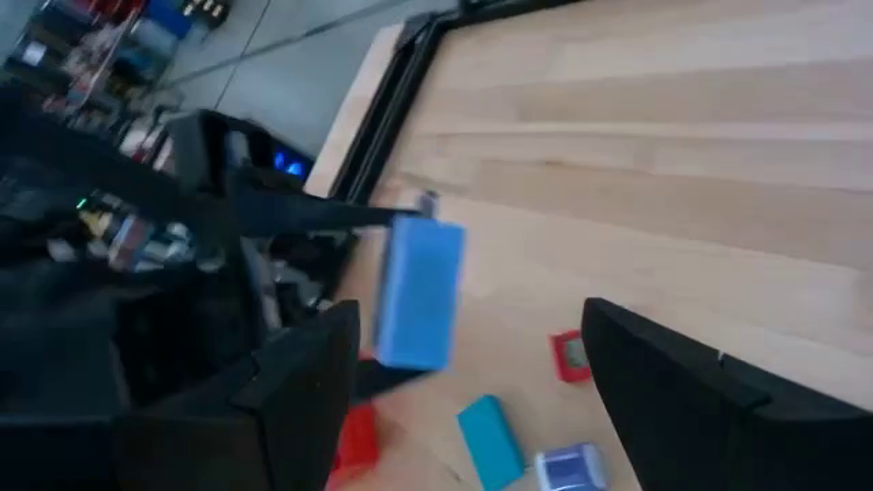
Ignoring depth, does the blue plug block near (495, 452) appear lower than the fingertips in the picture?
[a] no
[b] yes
[b] yes
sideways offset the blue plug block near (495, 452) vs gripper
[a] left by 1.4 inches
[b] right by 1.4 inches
[b] right by 1.4 inches
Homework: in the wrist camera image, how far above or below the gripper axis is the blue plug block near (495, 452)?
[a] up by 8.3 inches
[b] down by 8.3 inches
[b] down by 8.3 inches
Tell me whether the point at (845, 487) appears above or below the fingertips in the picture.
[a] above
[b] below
[b] below
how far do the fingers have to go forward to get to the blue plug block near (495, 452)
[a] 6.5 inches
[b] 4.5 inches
[a] 6.5 inches
